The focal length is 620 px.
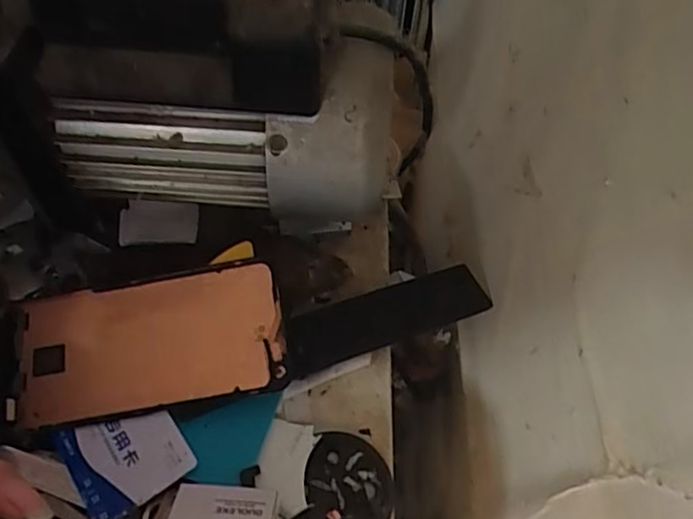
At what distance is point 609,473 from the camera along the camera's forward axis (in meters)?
0.224

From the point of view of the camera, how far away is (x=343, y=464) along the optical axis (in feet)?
1.034

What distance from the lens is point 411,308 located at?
0.359 meters

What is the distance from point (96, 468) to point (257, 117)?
0.612ft

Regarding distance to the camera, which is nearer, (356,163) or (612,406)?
(612,406)

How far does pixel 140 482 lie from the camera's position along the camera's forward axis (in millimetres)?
290

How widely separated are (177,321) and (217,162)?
87mm

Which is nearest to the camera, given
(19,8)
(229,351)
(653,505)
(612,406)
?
(653,505)

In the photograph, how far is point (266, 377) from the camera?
30.8cm

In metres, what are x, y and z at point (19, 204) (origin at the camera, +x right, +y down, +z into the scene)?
(-0.209, -0.035, 0.385)

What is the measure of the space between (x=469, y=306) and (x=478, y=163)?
11.7 cm

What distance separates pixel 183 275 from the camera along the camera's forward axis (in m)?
0.336

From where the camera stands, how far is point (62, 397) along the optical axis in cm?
31.0

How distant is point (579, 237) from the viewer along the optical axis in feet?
0.863

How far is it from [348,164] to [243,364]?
0.113 meters

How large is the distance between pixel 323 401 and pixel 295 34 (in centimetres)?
19.1

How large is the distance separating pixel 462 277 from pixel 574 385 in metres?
0.126

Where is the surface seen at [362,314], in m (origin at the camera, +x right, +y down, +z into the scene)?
(0.009, 0.031, 0.356)

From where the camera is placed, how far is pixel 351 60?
10.93 inches

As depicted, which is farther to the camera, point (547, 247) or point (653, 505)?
point (547, 247)

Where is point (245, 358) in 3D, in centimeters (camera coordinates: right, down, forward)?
(-5.1, 5.1, 31.2)

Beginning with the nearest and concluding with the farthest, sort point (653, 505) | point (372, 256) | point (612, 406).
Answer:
point (653, 505) < point (612, 406) < point (372, 256)
